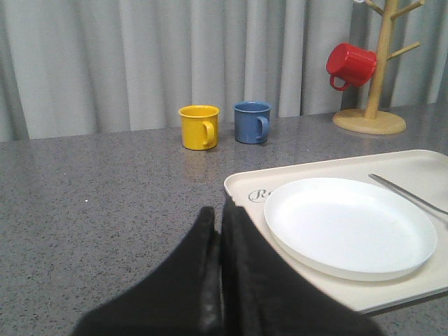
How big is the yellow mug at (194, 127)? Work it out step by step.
Actual size ≈ 6.8 cm
Edges: (181, 127), (217, 127)
Size in pixels = 217 - 181 = 36 px
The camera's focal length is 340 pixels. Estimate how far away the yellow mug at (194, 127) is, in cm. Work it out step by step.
Distance = focal length * actual size / size in pixels = 340 * 6.8 / 36 = 64.2 cm
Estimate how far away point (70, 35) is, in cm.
65.2
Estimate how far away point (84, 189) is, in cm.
50.8
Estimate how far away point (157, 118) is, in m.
0.760
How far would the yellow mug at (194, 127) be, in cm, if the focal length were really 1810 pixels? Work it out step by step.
Distance = focal length * actual size / size in pixels = 1810 * 6.8 / 36 = 341.9 cm
